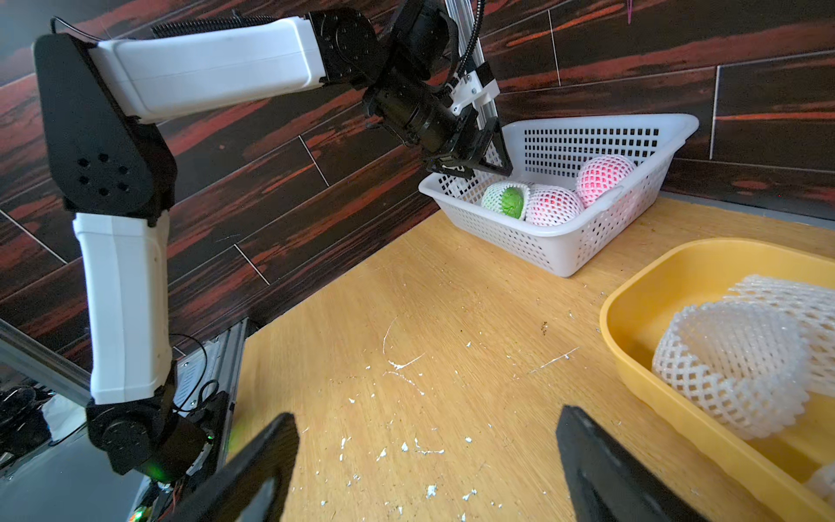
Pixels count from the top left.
How far is the yellow tray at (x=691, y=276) from the end effector fingertips, in m? Digits only. 0.323
